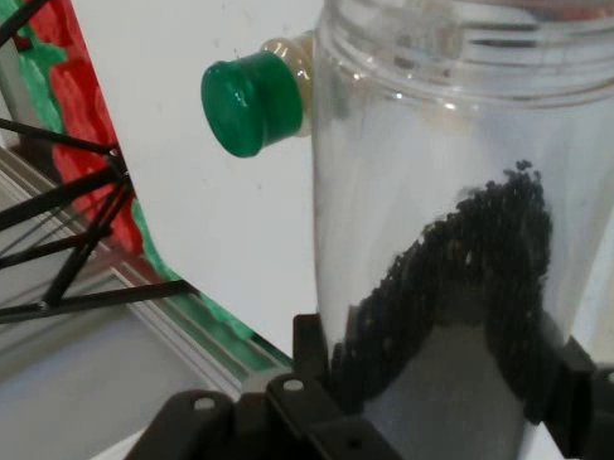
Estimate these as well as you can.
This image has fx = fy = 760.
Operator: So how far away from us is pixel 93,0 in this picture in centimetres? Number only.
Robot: 62.8
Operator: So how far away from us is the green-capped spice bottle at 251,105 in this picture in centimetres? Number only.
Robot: 26.7
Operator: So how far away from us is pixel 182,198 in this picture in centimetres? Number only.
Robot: 66.1
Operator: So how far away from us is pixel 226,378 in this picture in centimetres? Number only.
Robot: 84.4
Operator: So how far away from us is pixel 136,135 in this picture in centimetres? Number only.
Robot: 68.9
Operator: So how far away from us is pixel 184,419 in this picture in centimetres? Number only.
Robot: 13.2
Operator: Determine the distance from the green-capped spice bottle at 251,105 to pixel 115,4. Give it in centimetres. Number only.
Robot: 37.4
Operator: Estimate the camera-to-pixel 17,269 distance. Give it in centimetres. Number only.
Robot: 115.1
